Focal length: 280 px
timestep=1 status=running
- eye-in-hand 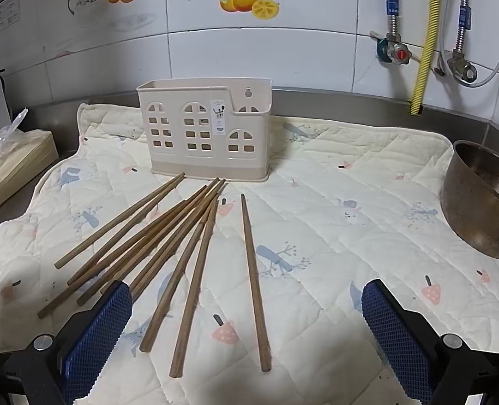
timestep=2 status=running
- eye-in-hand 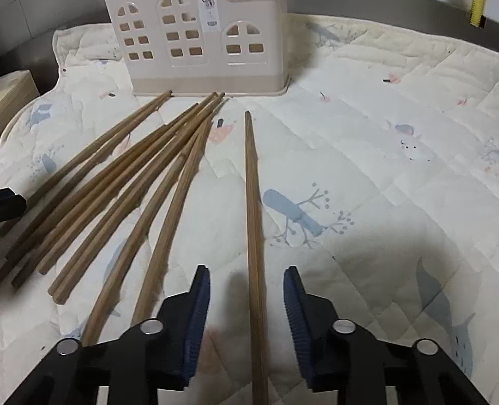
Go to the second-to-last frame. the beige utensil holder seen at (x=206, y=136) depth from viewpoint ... 15.3 inches
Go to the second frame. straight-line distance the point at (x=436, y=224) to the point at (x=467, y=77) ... 10.5 inches
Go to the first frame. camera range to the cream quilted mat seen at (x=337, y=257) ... 11.5 inches
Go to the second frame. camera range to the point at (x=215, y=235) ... 6.8 inches
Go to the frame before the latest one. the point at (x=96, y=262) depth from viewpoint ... 11.4 inches
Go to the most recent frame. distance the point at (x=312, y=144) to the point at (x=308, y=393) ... 7.0 inches
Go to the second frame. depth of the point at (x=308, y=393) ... 4.2 inches
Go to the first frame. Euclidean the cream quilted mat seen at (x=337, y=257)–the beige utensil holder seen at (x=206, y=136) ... 9.3 inches
